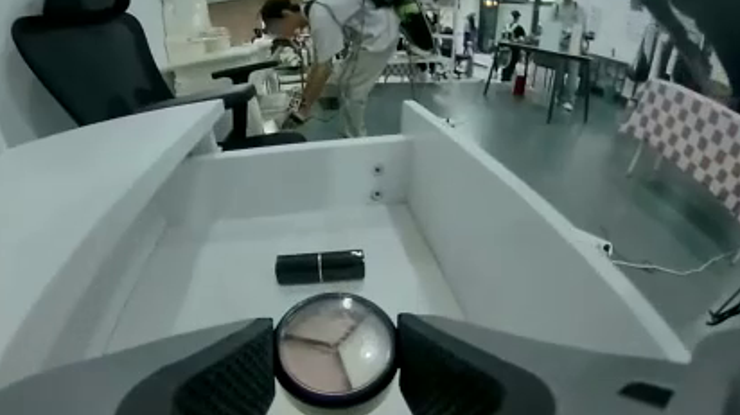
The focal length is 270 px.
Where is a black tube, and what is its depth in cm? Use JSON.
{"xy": [318, 266], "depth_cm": 21.4}
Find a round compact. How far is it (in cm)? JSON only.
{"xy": [336, 356], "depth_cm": 8.5}
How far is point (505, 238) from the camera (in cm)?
13.5
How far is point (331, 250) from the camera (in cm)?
25.1
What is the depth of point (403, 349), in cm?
8.5
